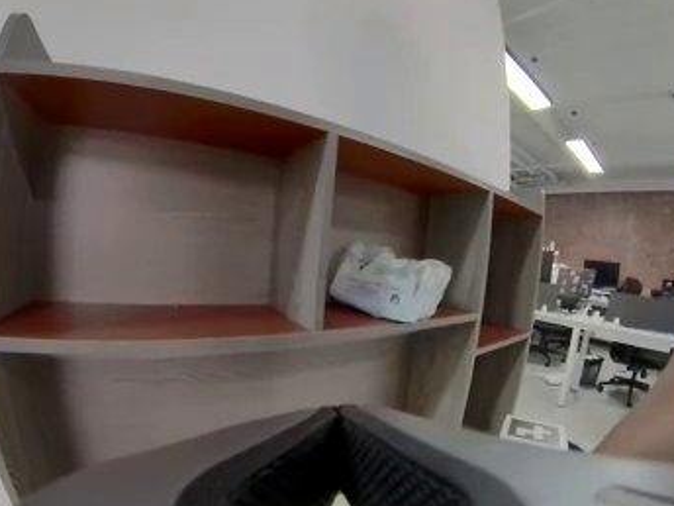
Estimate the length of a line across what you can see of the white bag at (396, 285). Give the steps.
True size ≈ 14.9 cm
Opposite edges: (338, 271), (441, 297)
Size in the image = √((441 − 338)² + (297 − 271)²) = 106 px
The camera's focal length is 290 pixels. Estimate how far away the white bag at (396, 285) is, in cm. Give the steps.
Distance = focal length × true size ÷ size in the image = 290 × 14.9 ÷ 106 = 40.8 cm
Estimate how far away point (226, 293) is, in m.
0.366
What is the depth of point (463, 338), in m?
0.473
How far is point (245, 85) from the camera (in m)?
0.342
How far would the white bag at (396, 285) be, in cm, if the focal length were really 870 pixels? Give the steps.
Distance = focal length × true size ÷ size in the image = 870 × 14.9 ÷ 106 = 122.3 cm
